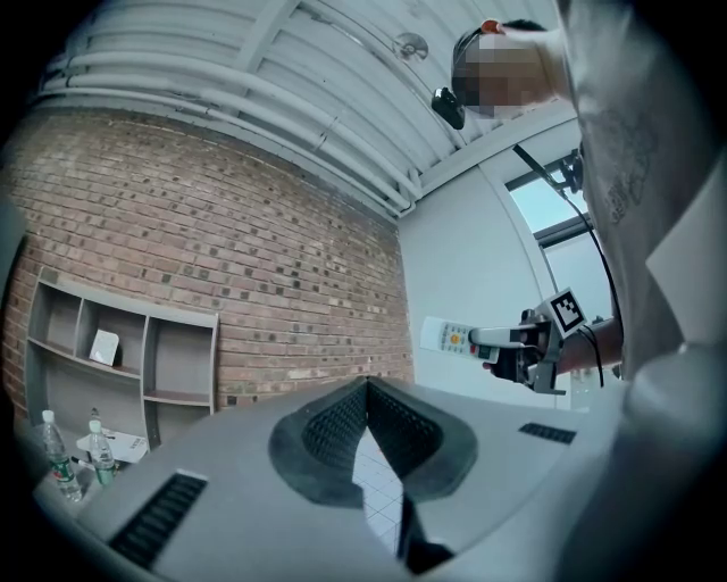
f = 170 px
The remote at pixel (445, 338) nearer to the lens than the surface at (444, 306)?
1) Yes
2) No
1) Yes

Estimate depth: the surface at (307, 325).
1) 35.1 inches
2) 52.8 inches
1) 35.1 inches

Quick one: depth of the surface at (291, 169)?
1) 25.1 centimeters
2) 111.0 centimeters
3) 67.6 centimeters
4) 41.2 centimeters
2) 111.0 centimeters

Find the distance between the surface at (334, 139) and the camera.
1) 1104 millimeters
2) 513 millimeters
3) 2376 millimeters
1) 1104 millimeters

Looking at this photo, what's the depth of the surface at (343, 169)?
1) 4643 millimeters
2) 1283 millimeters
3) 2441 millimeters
2) 1283 millimeters

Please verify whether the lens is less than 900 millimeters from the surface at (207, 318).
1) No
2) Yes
2) Yes

